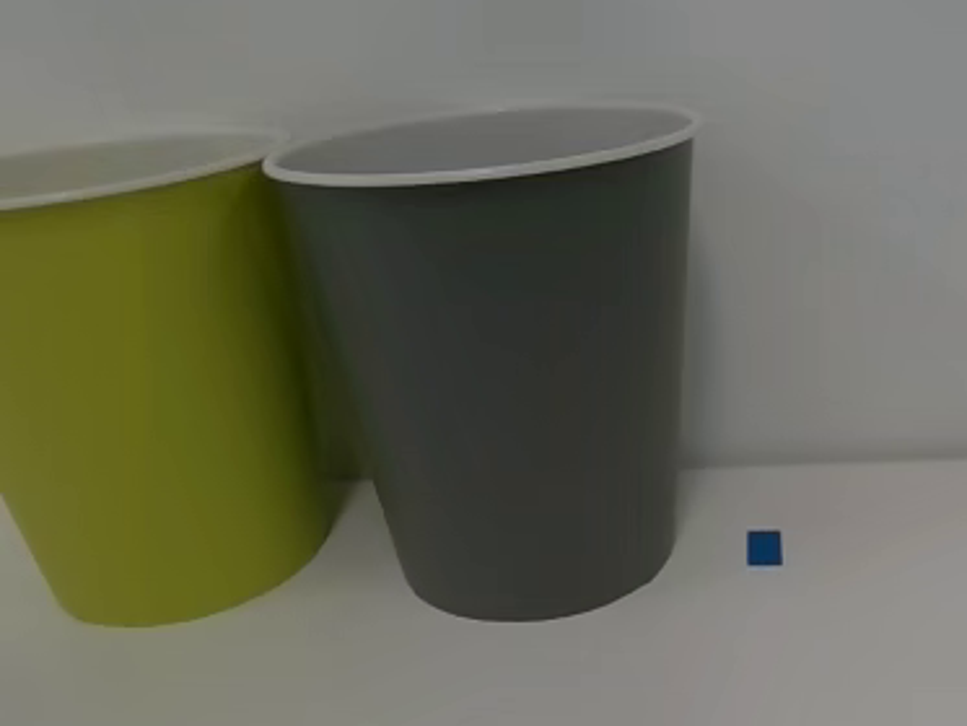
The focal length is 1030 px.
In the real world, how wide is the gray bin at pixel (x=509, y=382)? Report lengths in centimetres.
roughly 17.1 centimetres
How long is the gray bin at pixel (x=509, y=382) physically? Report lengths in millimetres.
roughly 284 millimetres
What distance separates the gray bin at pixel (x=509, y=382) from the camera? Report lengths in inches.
roughly 17.9 inches
